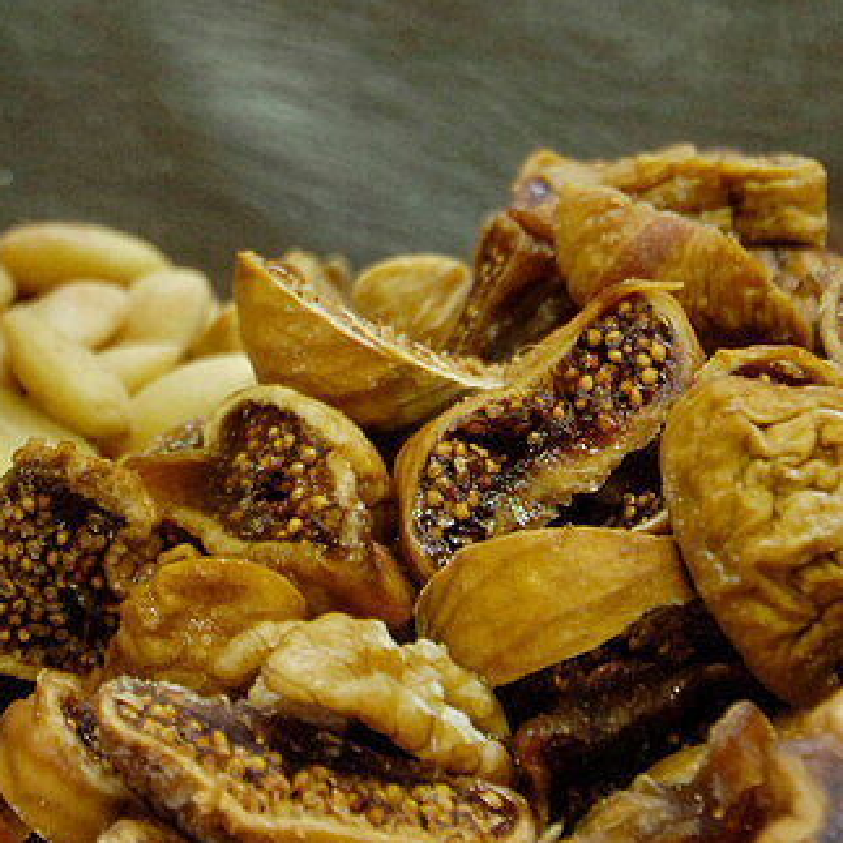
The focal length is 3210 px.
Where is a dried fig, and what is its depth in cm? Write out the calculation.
Location: (298, 786)
Edges: (103, 737), (528, 839)
Size in pixels = √((528 - 103)² + (839 - 737)²) = 437 px
True size ≈ 4.0 cm
Depth = focal length · true size / size in pixels = 3210 · 4.0 / 437 = 29.4 cm
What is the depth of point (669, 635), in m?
0.31
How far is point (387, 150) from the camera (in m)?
0.43
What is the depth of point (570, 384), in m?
0.33
